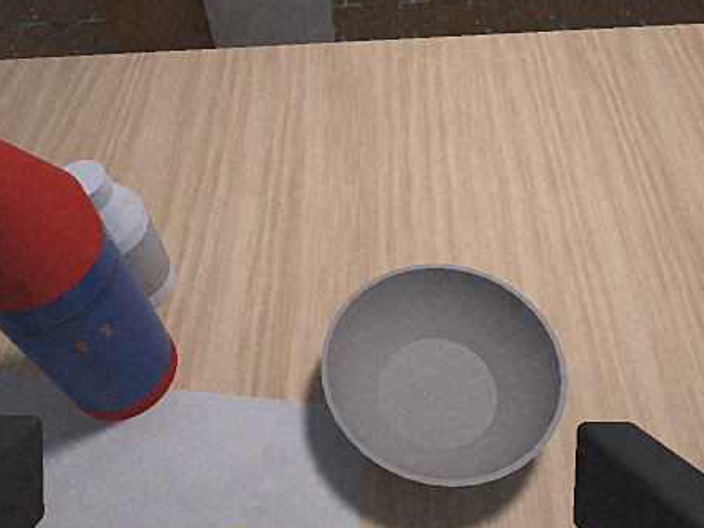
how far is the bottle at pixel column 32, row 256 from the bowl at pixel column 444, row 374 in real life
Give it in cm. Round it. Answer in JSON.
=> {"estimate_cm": 23}
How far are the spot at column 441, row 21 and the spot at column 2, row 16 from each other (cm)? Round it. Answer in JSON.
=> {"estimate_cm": 147}
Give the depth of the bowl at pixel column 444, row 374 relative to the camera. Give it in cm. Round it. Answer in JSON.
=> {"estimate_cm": 37}
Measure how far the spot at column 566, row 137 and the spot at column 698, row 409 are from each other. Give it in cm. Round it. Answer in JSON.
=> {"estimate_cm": 21}
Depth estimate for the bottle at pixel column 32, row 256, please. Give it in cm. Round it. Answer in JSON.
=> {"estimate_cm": 24}
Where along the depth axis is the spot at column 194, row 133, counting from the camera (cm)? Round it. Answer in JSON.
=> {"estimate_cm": 50}
